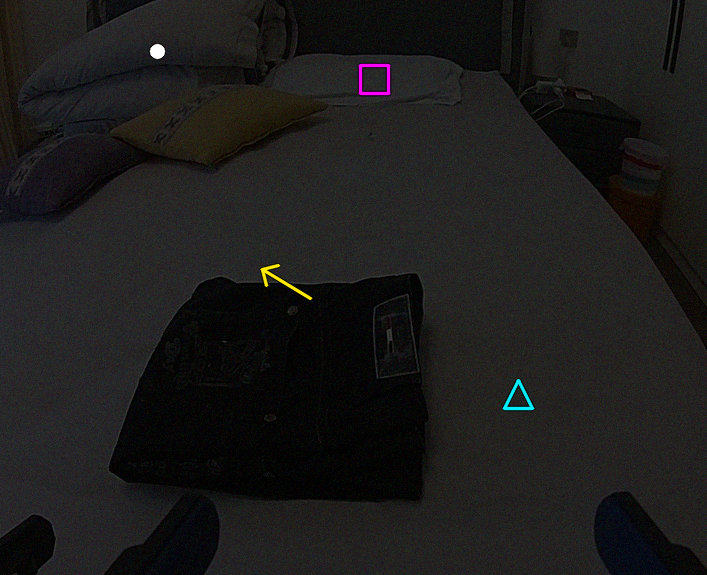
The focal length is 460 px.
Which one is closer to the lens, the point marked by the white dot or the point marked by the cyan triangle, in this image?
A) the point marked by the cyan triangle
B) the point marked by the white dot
A
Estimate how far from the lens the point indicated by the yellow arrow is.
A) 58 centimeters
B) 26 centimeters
A
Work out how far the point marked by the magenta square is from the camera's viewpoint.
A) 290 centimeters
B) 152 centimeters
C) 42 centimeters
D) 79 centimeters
B
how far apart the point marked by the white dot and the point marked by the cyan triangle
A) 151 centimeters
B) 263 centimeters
A
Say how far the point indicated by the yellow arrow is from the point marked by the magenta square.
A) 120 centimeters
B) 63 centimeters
A
